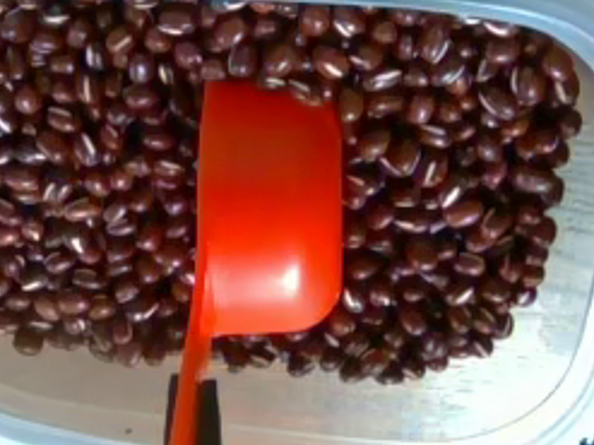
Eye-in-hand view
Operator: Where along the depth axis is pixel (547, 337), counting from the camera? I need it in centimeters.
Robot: Around 24.0 centimeters.
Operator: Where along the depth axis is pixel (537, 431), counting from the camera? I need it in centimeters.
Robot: Around 17.1 centimeters.
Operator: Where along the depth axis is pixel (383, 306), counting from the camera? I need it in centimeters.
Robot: Around 18.5 centimeters.
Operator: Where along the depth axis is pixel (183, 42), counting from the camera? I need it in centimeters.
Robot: Around 15.2 centimeters.
